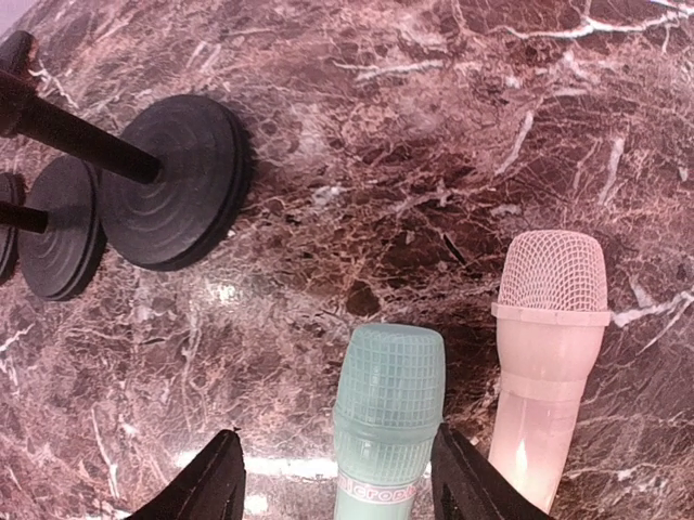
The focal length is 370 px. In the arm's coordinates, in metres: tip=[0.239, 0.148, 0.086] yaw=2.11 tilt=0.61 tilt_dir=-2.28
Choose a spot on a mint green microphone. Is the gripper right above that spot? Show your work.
Mint green microphone: at (388, 406)
Going straight down, the gripper lands at: (358, 417)
Offset right in the picture: about 0.011 m
Offset up in the picture: about 0.004 m
Picture right, in the arm's axes = (cos(yaw), sin(yaw)) = (cos(2.11), sin(2.11)) = (-0.513, 0.858)
Picture up, in the arm's axes = (-sin(yaw), cos(yaw)) = (-0.858, -0.513)
Move = offset right * picture right + offset up * picture up = 0.011 * (-0.513, 0.858) + 0.004 * (-0.858, -0.513) = (-0.009, 0.007) m
New position = tip + move = (0.239, 0.148) + (-0.009, 0.007) = (0.230, 0.155) m
Length of the move = sqrt((-0.009)^2 + 0.007^2) = 0.011 m
Lined up (within 0.02 m)? 0.011 < 0.02, so yes
